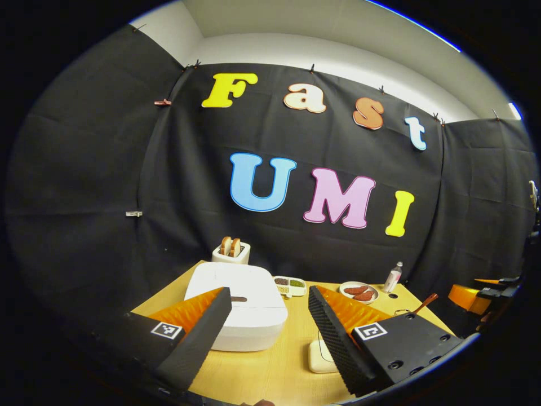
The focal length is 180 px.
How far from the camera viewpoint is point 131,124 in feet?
2.071

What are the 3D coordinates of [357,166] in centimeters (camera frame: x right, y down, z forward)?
(45.5, -22.1, 84.8)

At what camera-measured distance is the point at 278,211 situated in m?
0.878

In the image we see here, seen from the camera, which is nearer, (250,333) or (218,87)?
(250,333)

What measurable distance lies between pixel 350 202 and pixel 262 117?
68.8 centimetres

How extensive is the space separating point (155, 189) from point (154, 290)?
68.9 centimetres

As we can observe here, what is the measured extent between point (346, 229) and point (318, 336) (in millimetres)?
613

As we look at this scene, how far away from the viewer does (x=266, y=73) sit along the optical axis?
858 millimetres

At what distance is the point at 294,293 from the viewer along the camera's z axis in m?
0.673

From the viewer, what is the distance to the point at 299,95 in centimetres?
84.7

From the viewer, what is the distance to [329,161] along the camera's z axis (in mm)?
858

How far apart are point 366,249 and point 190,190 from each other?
3.289ft

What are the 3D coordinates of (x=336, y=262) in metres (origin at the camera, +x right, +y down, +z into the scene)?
(0.354, 0.358, 0.867)

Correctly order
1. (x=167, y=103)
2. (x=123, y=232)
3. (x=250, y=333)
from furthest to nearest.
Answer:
(x=167, y=103), (x=123, y=232), (x=250, y=333)

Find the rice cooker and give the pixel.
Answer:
(244, 307)

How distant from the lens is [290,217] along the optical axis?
877mm

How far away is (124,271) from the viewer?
2.162 ft
